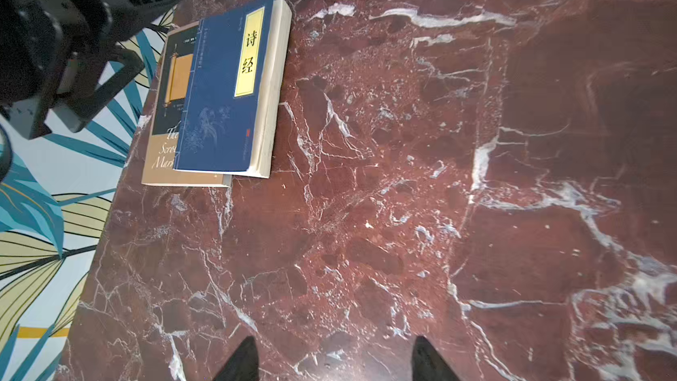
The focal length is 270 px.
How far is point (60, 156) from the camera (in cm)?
40.1
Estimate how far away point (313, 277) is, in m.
0.26
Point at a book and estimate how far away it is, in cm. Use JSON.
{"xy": [232, 96], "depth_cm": 30.4}
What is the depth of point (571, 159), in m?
0.20
